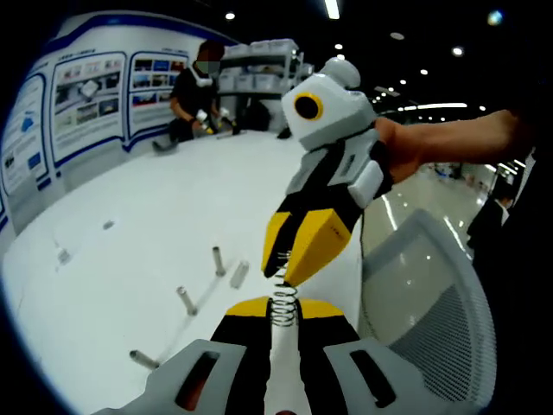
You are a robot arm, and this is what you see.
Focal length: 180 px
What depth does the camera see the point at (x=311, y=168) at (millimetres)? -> The point at (x=311, y=168) sits about 161 millimetres away.
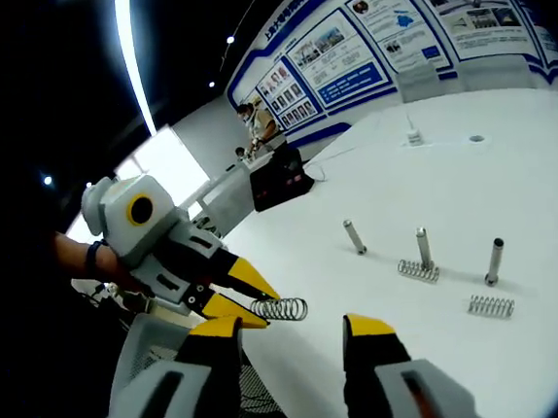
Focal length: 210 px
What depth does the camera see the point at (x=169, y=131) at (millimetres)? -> The point at (x=169, y=131) sits about 3900 millimetres away.
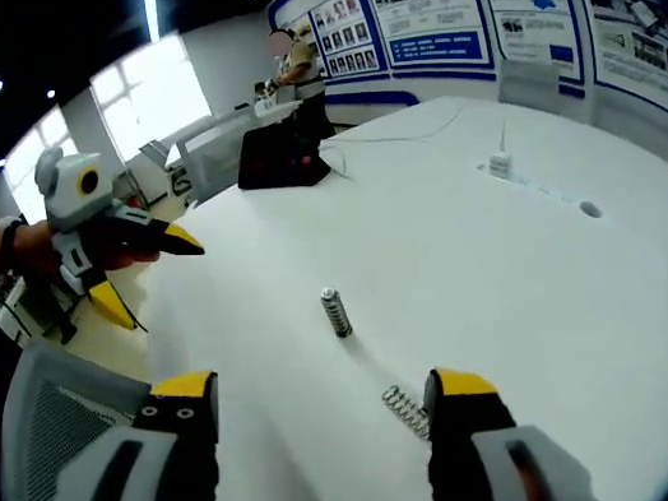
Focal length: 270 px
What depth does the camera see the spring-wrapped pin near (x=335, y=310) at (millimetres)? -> The spring-wrapped pin near (x=335, y=310) sits about 214 millimetres away.
